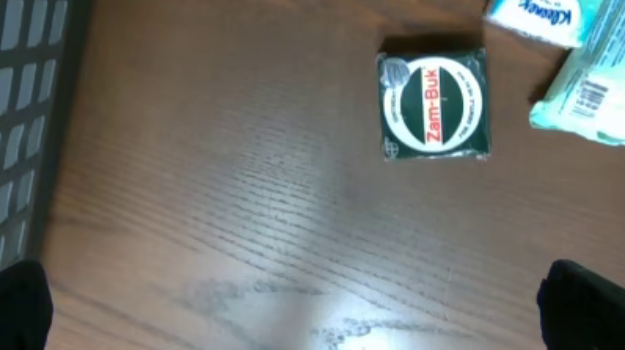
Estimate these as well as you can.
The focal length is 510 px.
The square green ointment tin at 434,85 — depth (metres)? 0.293 metres
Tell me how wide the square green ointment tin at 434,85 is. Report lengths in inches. 2.4 inches
